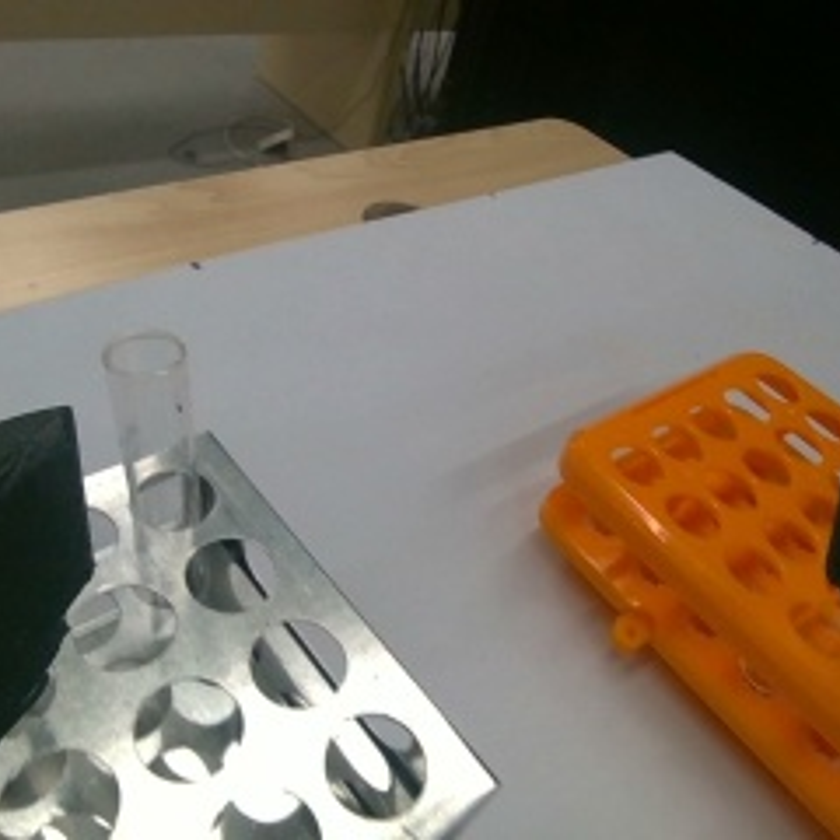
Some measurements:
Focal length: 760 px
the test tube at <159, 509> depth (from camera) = 0.163 m
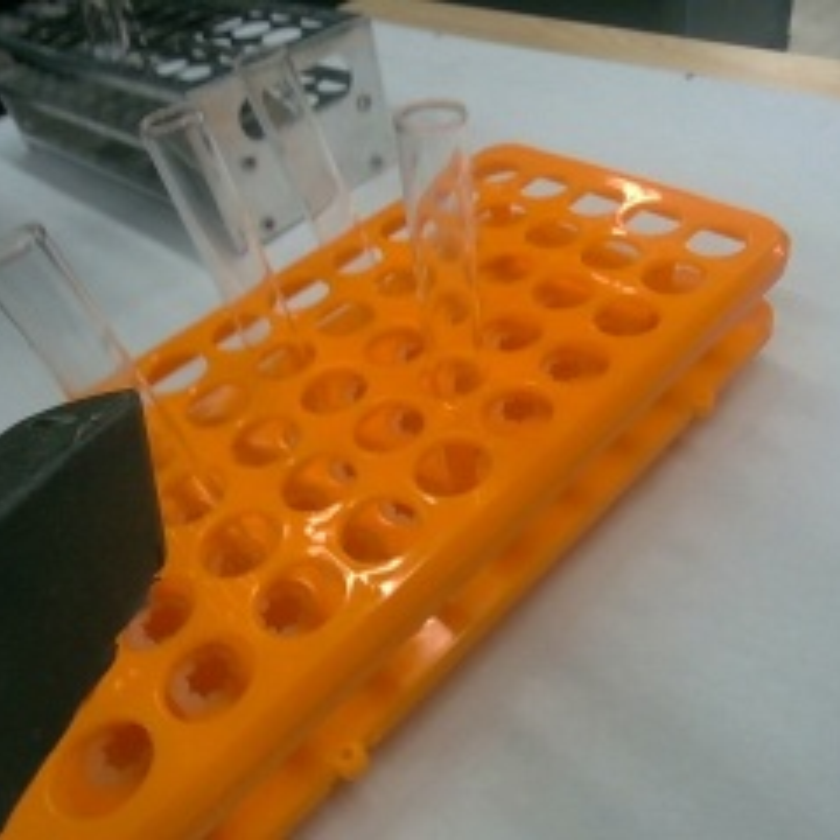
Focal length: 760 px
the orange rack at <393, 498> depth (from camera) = 0.172 m
